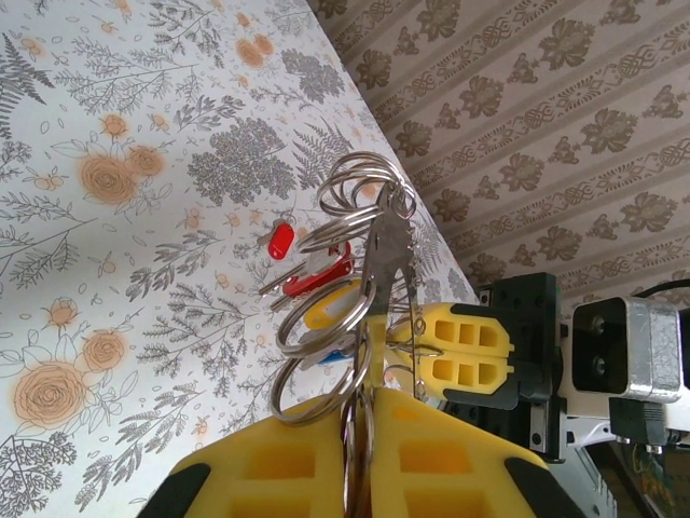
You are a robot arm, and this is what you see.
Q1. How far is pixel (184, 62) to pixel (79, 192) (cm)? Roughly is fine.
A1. 21

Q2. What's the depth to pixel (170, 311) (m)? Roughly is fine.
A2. 0.35

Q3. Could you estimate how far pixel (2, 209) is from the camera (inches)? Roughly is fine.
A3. 11

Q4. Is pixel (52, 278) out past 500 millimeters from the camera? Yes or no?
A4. no

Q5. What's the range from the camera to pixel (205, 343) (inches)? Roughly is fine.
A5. 14

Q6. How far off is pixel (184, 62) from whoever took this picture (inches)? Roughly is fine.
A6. 18

